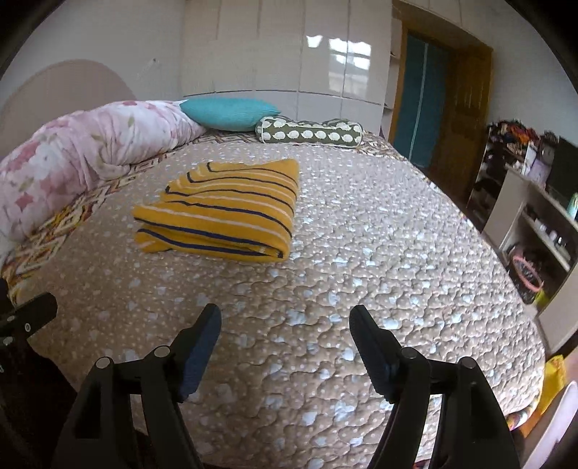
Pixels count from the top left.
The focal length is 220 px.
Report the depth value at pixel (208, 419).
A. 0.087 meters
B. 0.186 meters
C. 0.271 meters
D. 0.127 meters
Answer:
D
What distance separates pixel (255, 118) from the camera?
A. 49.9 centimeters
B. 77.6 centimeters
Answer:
B
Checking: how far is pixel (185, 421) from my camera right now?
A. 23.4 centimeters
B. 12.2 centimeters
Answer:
B
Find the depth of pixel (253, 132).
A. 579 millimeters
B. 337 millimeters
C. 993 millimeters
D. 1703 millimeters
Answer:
C
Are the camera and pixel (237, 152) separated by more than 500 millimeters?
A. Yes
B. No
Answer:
A
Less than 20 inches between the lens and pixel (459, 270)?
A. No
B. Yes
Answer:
B
